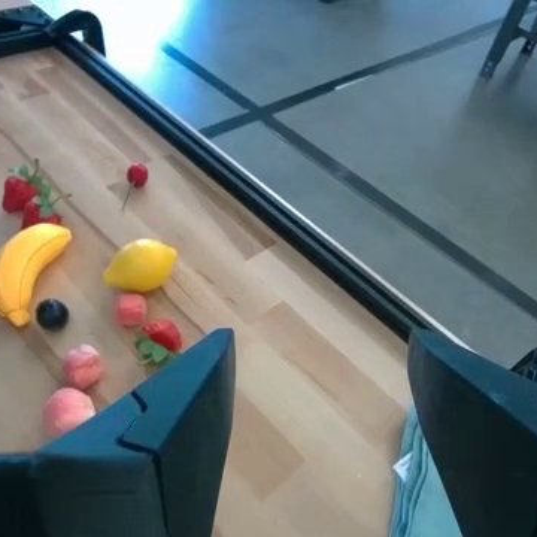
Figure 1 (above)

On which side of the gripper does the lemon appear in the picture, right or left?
left
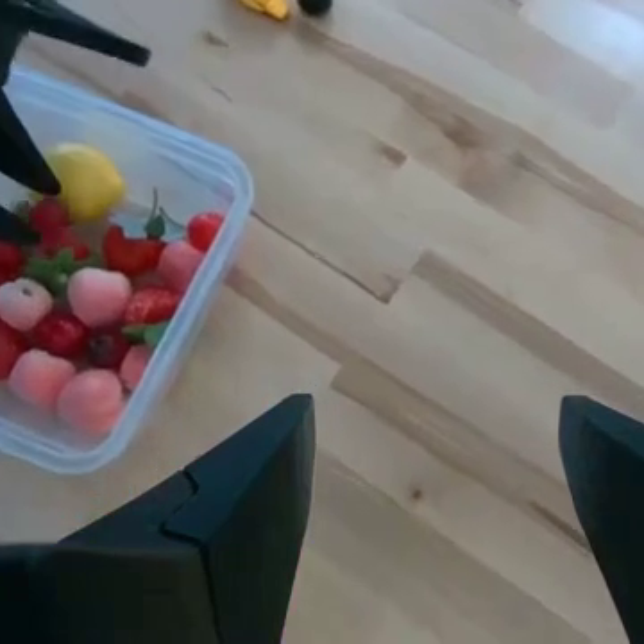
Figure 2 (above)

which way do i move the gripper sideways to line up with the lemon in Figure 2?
left
